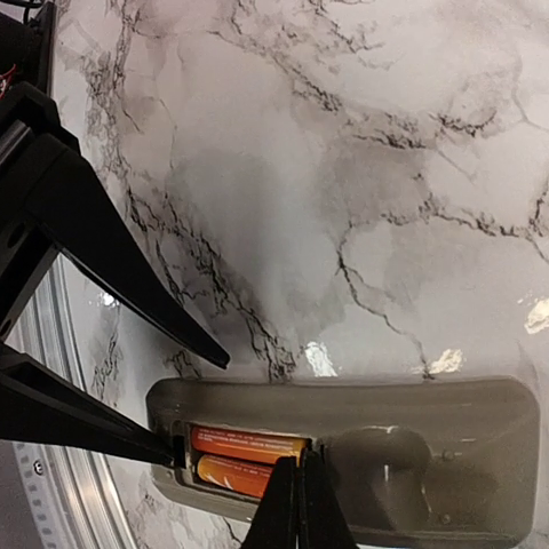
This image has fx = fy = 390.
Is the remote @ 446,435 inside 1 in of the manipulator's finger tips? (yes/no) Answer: No.
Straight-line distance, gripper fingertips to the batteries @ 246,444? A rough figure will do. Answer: Around 0.02 m.
